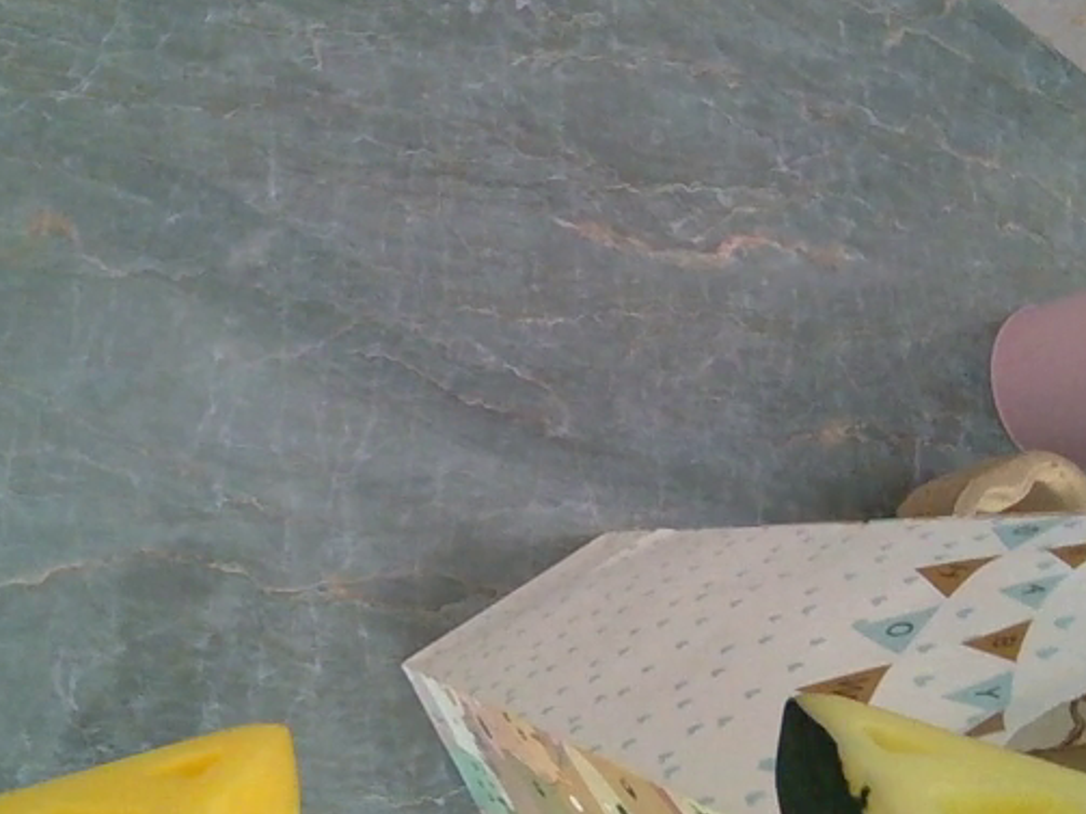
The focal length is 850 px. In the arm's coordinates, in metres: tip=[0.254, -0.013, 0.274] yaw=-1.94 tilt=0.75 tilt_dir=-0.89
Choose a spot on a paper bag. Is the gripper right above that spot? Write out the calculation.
Paper bag: pixel (605, 707)
Where the gripper would land: (264, 628)
Gap right in the image: about 0.063 m
Gap up in the image: about -0.013 m
Image right, in the arm's axes = (cos(yaw), sin(yaw)) = (cos(-1.94), sin(-1.94)) = (-0.361, -0.933)
Image up, in the arm's axes = (-sin(yaw), cos(yaw)) = (0.933, -0.361)
Move = gap right * image right + gap up * image up = 0.063 * (-0.361, -0.933) + (-0.013) * (0.933, -0.361) = (-0.035, -0.054) m
Target = tip + move = (0.254, -0.013) + (-0.035, -0.054) = (0.219, -0.067) m
Distance to move = sqrt((-0.035)^2 + (-0.054)^2) = 0.064 m
Lined up (within 0.02 m)? 0.064 >= 0.02, so no
